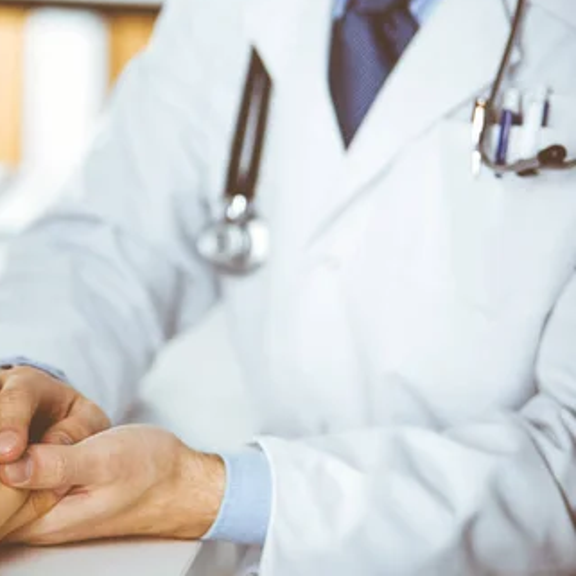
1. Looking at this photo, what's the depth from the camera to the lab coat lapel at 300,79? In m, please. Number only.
1.498
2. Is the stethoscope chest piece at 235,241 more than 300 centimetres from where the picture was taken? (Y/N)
N.
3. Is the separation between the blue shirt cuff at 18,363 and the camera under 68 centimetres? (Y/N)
N.
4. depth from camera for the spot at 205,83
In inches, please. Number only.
62.5
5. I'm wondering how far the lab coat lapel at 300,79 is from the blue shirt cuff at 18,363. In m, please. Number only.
0.335
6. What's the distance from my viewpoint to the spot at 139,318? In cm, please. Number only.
152.7
